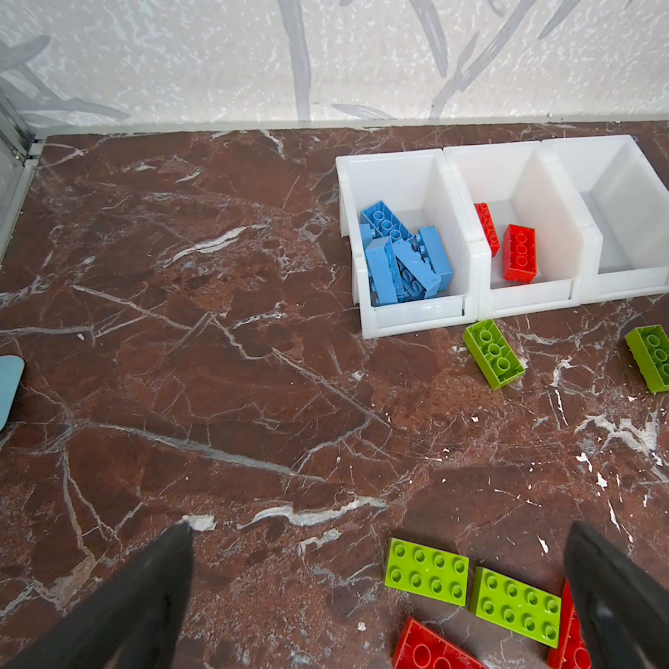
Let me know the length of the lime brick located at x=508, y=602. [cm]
Looks like 6.9 centimetres.
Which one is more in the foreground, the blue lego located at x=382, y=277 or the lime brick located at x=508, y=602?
Pretty sure it's the lime brick.
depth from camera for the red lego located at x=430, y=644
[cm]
Roughly 27.6 centimetres.
